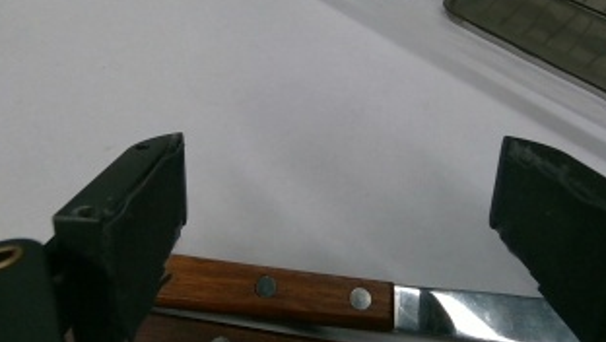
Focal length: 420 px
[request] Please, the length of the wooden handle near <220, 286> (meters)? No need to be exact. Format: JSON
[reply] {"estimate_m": 0.06}
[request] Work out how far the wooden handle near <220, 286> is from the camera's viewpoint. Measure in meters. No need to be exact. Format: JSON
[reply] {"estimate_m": 0.12}
